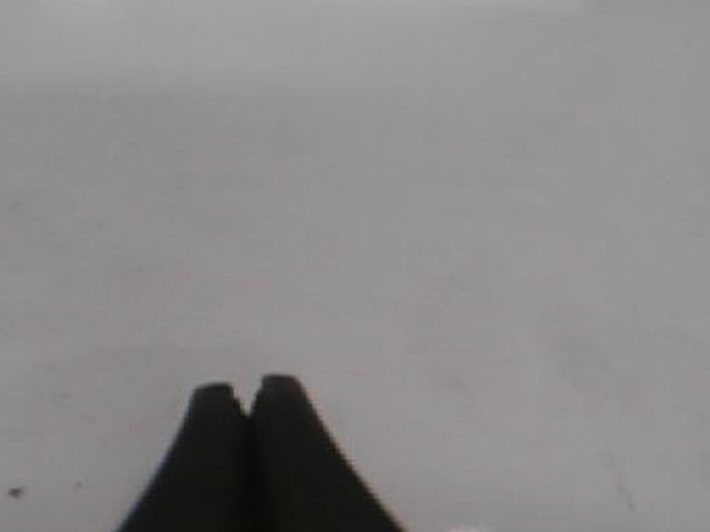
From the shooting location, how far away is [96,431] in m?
0.16

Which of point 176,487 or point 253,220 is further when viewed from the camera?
point 253,220

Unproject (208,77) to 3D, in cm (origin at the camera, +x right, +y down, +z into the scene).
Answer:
(-2.4, -3.1, 16.3)

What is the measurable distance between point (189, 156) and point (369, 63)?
0.03 metres

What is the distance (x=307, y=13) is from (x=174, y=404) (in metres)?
0.07

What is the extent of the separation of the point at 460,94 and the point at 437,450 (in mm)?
57

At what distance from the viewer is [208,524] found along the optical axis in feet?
0.28

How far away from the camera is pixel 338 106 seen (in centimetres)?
16.5

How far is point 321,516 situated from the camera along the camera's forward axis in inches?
3.38

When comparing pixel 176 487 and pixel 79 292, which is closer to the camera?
pixel 176 487

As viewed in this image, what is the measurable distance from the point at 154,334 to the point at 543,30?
0.08 metres

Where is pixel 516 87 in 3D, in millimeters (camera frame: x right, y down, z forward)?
(26, -29, 168)

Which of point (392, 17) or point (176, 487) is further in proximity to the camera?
point (392, 17)

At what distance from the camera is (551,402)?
6.38 inches

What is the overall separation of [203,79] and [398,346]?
0.05 m

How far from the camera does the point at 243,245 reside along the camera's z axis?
0.16 meters

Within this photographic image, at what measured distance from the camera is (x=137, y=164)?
0.16 metres

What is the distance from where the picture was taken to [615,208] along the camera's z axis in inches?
6.58

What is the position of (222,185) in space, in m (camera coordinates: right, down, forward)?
(-0.021, -0.013, 0.162)

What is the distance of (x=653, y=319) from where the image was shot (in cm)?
16.5

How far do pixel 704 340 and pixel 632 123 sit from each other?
36 mm
